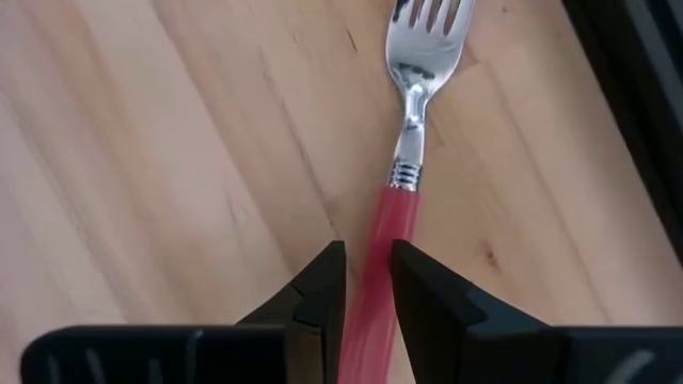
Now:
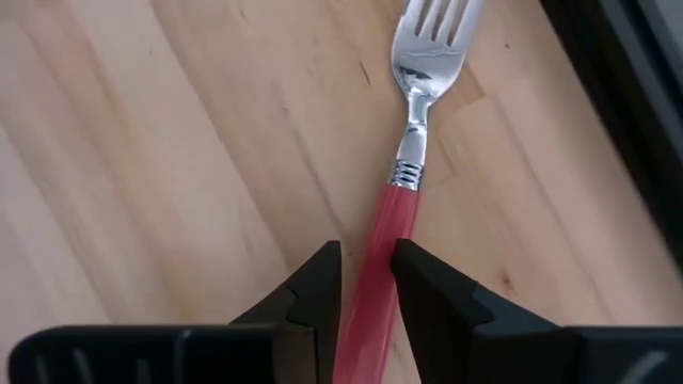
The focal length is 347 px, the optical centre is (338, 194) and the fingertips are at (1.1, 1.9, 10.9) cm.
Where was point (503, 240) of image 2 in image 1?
[491, 221]
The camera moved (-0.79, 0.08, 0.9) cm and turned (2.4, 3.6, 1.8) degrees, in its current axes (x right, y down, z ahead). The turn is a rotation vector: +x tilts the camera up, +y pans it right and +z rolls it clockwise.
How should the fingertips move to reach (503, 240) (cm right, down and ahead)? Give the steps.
In image 1: (491, 221)
Lens distortion: small
Without the rotation = (491, 221) rotated by (-2.4, -3.6, -1.8) degrees = (467, 230)
Shift in x = 467 - 503 = -36 px
Pixels from centre = 467 - 338 = 129 px
Depth = (focal length × move right - pixels from centre × move ahead) / shift = (347 × (-0.79) - 129 × 0.9) / (-36) = (-274.13 - 116.1) / (-36) = -390.23 / (-36) = 10.8 cm
Right of the camera = (x - centre x) × depth / focal length = (503 - 338) × 10.8 / 347 = 5.1 cm
Down from the camera = (y - centre y) × depth / focal length = (240 - 194) × 10.8 / 347 = 1.4 cm
Offset = (right, down, depth) - fingertips = (5.1, 1.4, 10.8) - (1.1, 1.9, 10.9) = (4.0, -0.5, -0.1) cm
Between the fingers? maybe
